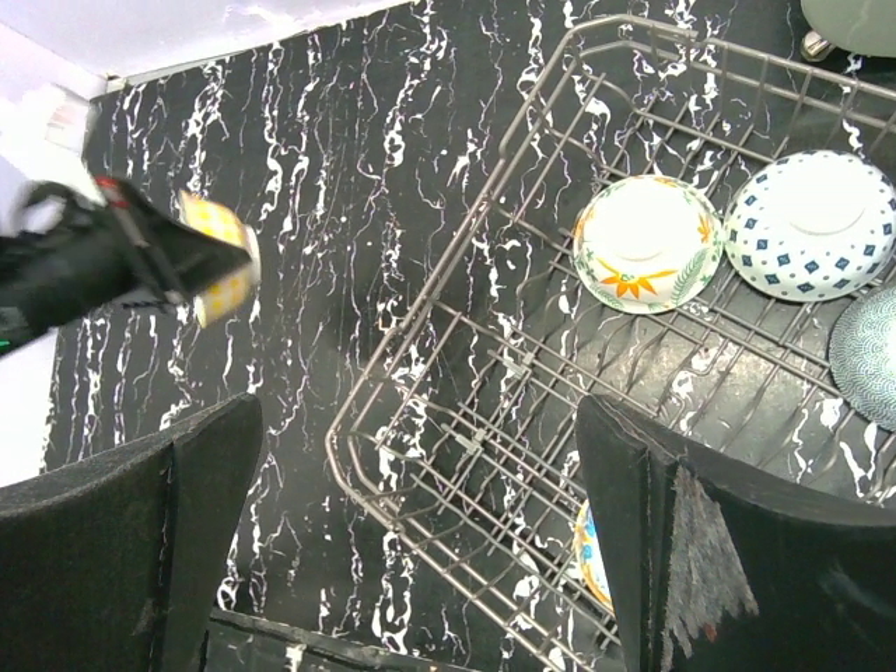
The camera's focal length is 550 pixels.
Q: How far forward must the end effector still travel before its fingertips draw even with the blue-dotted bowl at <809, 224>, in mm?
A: 215mm
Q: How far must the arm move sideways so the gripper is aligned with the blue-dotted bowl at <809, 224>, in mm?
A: right by 261mm
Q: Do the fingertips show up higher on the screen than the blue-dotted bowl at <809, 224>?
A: no
